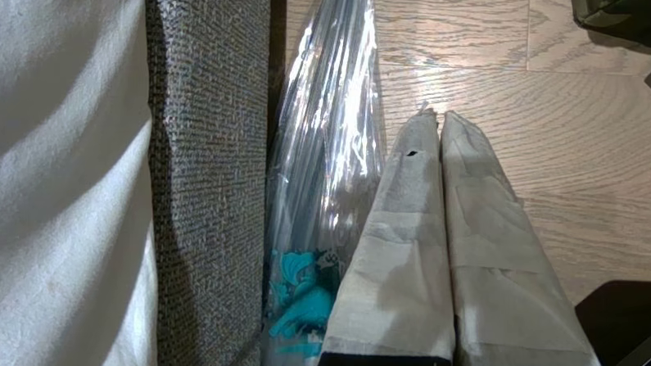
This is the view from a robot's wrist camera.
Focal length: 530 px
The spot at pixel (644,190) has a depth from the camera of 21.2 in.
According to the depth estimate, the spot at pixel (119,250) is 9.4 in from the camera.
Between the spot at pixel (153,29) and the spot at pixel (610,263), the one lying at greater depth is the spot at pixel (610,263).
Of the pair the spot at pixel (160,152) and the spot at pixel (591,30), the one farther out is the spot at pixel (591,30).
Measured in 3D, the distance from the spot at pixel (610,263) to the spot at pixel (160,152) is 19.2 in.
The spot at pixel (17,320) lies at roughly 7.2 in from the camera.
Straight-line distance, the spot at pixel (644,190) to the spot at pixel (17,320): 22.4 in.
